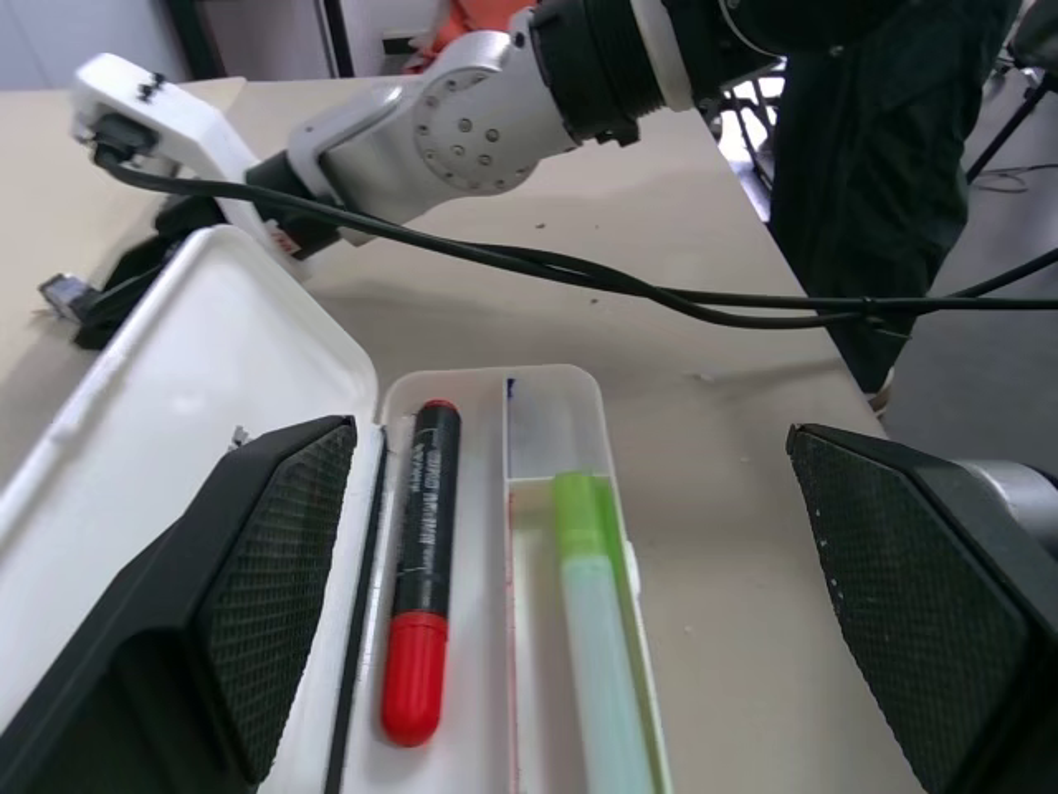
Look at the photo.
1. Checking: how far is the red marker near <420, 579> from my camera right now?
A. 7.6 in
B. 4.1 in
A.
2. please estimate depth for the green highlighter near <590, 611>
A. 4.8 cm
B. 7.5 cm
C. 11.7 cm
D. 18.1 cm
D.
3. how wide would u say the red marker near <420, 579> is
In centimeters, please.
1.7 cm
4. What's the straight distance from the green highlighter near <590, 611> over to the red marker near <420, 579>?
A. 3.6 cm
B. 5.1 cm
B.
